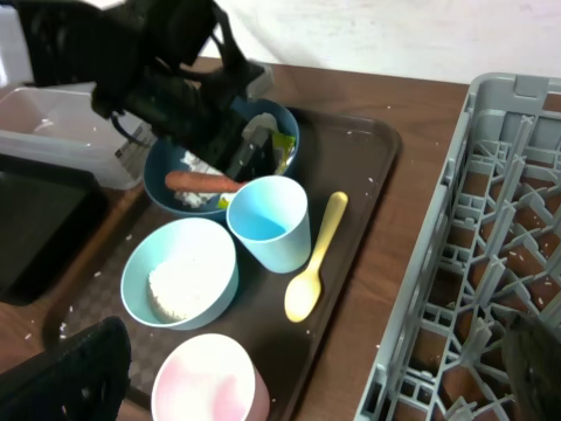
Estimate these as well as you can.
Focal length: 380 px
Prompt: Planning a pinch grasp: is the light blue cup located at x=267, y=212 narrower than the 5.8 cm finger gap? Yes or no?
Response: No

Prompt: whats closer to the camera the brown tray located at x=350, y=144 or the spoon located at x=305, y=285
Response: The spoon

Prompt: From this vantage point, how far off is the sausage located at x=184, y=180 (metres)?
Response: 0.468 m

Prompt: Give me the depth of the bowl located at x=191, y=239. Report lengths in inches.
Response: 16.2 in

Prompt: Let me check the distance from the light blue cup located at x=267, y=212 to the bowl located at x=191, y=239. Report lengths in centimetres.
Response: 9.1 cm

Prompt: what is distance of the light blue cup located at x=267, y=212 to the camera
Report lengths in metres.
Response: 0.395 m

